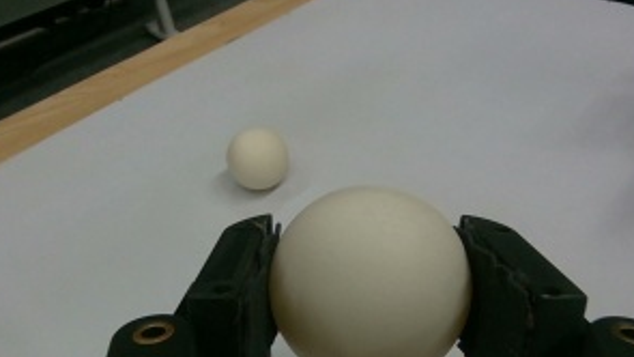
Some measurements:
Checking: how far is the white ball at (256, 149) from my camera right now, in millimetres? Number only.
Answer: 285
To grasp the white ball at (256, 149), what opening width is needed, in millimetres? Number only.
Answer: 37
